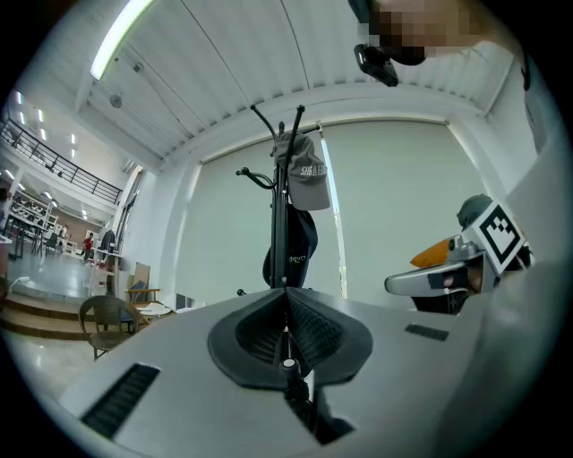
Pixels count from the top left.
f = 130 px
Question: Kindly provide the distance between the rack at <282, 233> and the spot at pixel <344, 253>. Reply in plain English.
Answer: Somewhere around 67.0 centimeters.

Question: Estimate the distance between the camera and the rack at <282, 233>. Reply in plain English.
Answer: Around 35.8 centimeters.

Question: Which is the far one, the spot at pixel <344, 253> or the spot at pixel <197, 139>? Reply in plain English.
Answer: The spot at pixel <197, 139> is more distant.

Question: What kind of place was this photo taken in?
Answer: A large, bright indoor space with white walls

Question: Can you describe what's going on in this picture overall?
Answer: This is a fisheye view from a gripper in a large white room with a high ceiling and pale blinds. A dark stand with caps hanging on it rises in the middle, and a device with a black-and-white square marker is on the right. On the left are chairs, some steps and an upper level with a railing, while part of a person shows at the top right.

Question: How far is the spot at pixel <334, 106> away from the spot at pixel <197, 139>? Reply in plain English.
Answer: It comes to 185.3 centimeters.

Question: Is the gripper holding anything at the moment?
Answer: No, the gripper doesn't appear to be holding anything.

